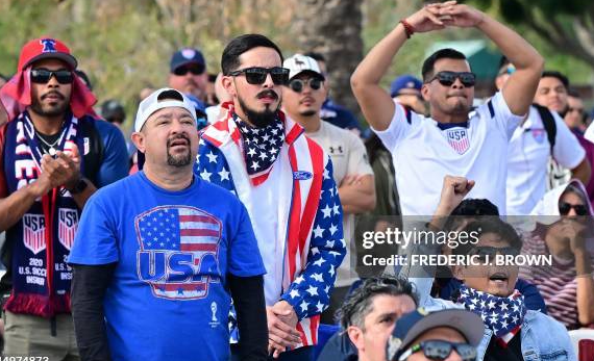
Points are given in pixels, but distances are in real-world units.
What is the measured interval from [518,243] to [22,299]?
2517mm

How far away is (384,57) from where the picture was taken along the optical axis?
15267mm

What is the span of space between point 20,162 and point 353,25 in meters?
16.2

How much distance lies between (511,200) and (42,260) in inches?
212

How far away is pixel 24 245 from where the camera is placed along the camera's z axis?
14.0 m

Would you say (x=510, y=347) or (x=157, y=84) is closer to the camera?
(x=510, y=347)

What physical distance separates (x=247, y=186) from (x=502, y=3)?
22802 millimetres

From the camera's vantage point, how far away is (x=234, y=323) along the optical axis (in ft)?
40.9

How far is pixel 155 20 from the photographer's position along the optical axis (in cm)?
4015

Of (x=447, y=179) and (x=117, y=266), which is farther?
(x=447, y=179)

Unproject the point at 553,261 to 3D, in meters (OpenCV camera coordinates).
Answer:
(1.46, 0.46, 15.74)

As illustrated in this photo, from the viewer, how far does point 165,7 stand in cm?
3953

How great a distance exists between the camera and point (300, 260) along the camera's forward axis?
13039mm

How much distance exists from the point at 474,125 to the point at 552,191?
203 cm

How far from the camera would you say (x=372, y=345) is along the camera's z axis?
37.1ft

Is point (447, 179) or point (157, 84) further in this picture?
point (157, 84)

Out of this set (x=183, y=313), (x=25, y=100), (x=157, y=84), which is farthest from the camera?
(x=157, y=84)

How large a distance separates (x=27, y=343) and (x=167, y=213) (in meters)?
2.77

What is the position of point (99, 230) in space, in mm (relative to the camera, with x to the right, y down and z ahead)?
(-798, 202, 11210)

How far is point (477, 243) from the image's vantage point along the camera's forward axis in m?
13.2

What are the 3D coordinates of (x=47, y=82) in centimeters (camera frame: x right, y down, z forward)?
(-128, -50, 1417)

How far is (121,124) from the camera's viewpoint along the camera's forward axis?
2829 centimetres

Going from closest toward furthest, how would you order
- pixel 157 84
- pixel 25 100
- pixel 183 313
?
1. pixel 183 313
2. pixel 25 100
3. pixel 157 84
